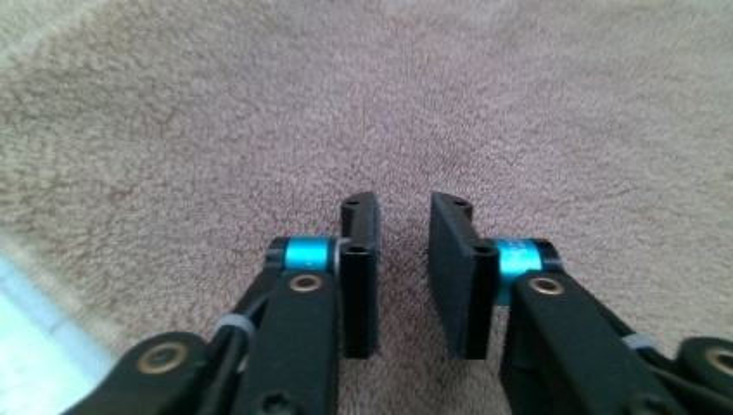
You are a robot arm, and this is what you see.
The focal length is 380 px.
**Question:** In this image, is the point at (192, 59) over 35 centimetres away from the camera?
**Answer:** no

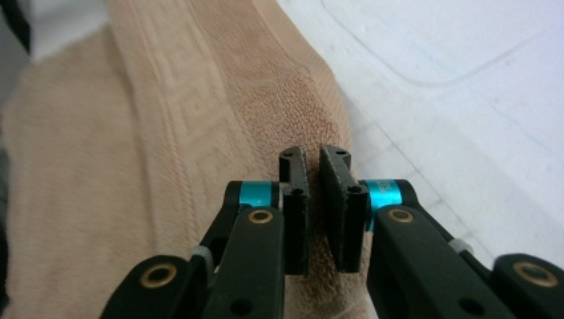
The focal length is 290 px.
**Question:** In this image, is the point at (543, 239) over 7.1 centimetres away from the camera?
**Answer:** yes

